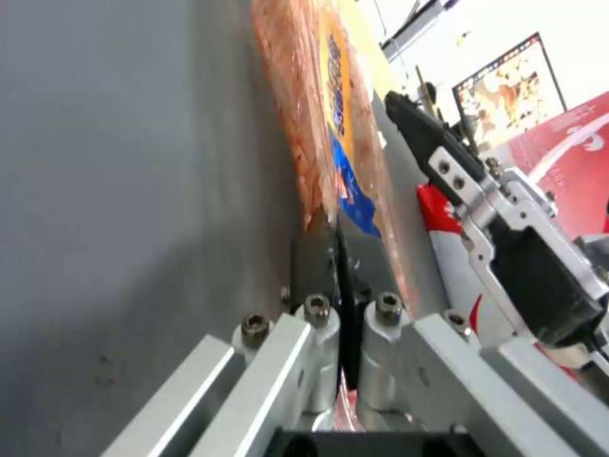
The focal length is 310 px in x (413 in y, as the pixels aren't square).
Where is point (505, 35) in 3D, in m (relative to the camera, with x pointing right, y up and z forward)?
(2.001, 1.442, 3.060)

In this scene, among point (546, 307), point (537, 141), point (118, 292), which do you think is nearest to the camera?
point (118, 292)

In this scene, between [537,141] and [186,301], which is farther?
[537,141]

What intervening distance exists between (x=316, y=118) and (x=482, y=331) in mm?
334

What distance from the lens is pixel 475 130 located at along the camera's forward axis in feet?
4.425

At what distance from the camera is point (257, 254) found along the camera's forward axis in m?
0.143

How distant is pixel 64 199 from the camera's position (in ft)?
0.279

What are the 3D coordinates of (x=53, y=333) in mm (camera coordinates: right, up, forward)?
(-62, -19, 75)

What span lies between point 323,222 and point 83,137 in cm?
9.1

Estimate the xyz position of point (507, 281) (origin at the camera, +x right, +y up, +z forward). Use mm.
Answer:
(99, -19, 149)

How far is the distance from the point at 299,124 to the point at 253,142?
0.028 metres

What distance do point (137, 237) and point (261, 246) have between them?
59mm

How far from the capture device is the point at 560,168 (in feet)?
1.111

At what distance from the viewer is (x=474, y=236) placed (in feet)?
0.505

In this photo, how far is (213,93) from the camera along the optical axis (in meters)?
0.153

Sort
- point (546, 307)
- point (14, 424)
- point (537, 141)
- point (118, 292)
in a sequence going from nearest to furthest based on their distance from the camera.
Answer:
point (14, 424)
point (118, 292)
point (546, 307)
point (537, 141)

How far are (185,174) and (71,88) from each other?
0.041m

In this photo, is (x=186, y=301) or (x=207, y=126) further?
(x=207, y=126)

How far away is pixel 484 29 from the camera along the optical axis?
3118 mm

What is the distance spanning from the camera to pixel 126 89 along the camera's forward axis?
113mm

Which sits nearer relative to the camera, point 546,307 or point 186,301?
point 186,301

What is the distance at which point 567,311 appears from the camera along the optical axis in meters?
0.130

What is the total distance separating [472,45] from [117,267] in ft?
12.618
